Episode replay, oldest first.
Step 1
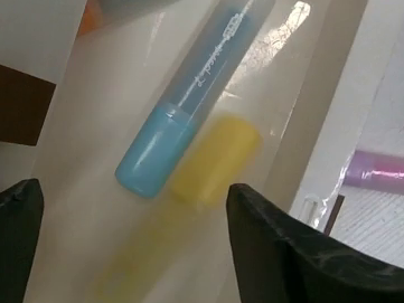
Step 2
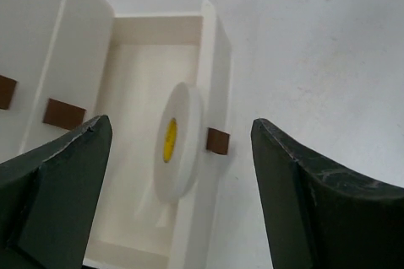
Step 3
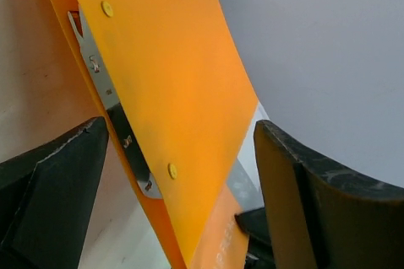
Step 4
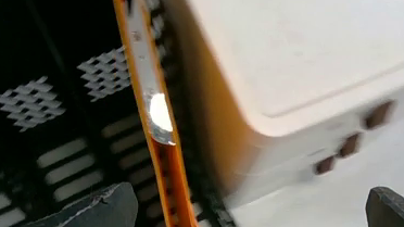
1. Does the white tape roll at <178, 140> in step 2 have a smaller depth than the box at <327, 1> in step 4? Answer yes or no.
yes
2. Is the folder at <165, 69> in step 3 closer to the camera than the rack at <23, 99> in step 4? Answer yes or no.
yes
